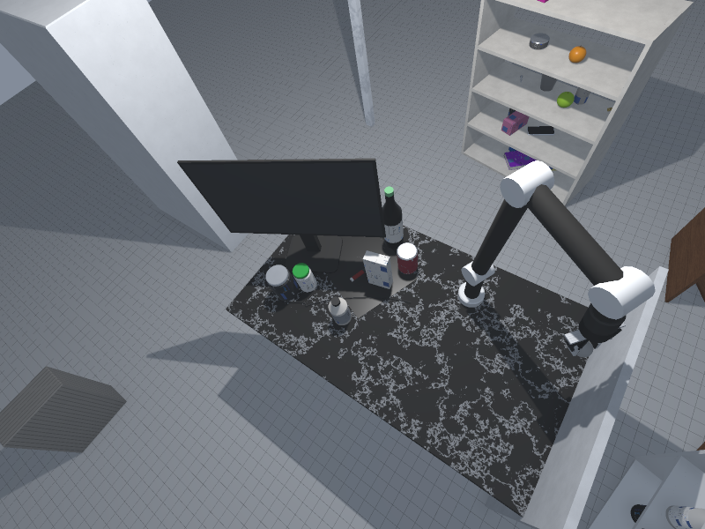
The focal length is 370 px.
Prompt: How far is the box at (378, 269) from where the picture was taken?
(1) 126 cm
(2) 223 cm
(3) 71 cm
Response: 1

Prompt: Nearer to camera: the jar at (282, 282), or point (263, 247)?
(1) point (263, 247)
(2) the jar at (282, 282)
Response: 2

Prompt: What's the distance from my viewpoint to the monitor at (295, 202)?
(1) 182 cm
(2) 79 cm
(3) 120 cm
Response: 3

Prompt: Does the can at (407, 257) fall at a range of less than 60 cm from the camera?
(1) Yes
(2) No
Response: 2

